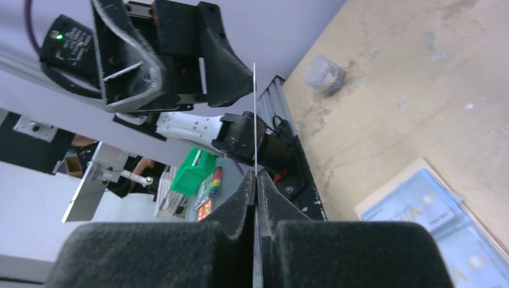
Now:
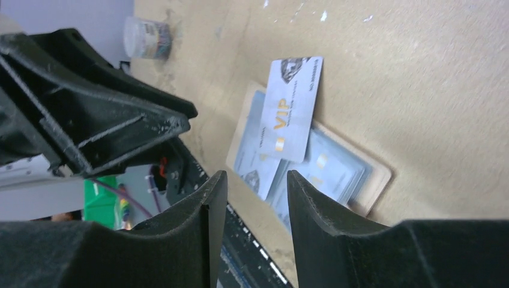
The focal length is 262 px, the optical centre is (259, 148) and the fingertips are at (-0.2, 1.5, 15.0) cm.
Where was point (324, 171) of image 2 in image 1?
[475, 273]
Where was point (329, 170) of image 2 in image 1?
[482, 274]
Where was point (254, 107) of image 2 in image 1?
[415, 180]
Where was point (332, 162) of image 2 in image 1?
[488, 269]
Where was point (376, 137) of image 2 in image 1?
out of view
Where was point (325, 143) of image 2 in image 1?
[486, 248]
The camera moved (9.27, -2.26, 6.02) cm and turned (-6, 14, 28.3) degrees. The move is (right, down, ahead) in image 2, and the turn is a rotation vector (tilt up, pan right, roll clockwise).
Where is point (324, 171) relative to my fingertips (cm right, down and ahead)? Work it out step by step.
Same point in image 1: (475, 273)
Lens distortion: small
Without the rotation = (475, 273) rotated by (6, -14, -28.3) degrees = (402, 144)
Parallax in x = 402 - 324 = 78 px
Pixels from centre = 402 - 259 = 143 px
Depth = (focal length * move right - pixels from centre * move ahead) / parallax = (262 * 9.27 - 143 * 6.02) / 78 = (2428.74 - 860.86) / 78 = 1567.88 / 78 = 20.1 cm
Right of the camera = (x - centre x) * depth / focal length = (324 - 259) * 20.1 / 262 = 5.0 cm
Down from the camera = (y - centre y) * depth / focal length = (171 - 148) * 20.1 / 262 = 1.8 cm
From the fingertips = (right, down, depth) - fingertips = (5.0, 1.8, 20.1) - (-0.2, 1.5, 15.0) = (5.2, 0.3, 5.1) cm
If I closed now, would that point be between the fingertips? no
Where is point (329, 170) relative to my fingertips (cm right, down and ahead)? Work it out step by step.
Same point in image 1: (482, 274)
Lens distortion: small
Without the rotation = (482, 274) rotated by (6, -14, -28.3) degrees = (407, 142)
Parallax in x = 407 - 329 = 78 px
Pixels from centre = 407 - 259 = 148 px
Depth = (focal length * move right - pixels from centre * move ahead) / parallax = (262 * 9.27 - 148 * 6.02) / 78 = (2428.74 - 890.96) / 78 = 1537.78 / 78 = 19.7 cm
Right of the camera = (x - centre x) * depth / focal length = (329 - 259) * 19.7 / 262 = 5.3 cm
Down from the camera = (y - centre y) * depth / focal length = (170 - 148) * 19.7 / 262 = 1.7 cm
From the fingertips = (right, down, depth) - fingertips = (5.3, 1.7, 19.7) - (-0.2, 1.5, 15.0) = (5.5, 0.2, 4.7) cm
If I closed now, would that point be between the fingertips? no
